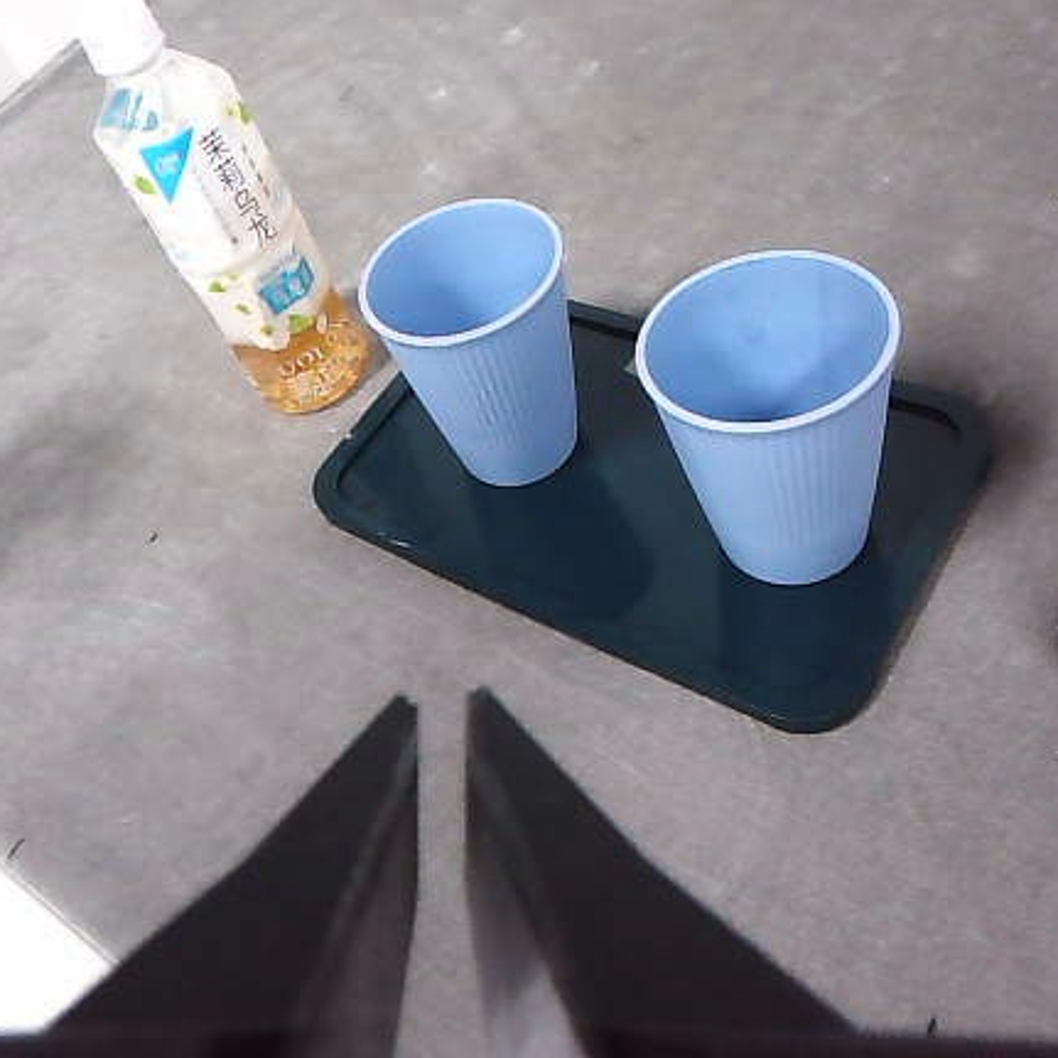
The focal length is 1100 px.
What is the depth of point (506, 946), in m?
0.094
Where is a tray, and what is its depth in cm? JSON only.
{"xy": [600, 553], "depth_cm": 45.4}
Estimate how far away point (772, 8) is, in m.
0.660
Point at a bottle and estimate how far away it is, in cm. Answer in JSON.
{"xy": [180, 138], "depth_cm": 42.9}
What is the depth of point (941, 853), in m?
0.350
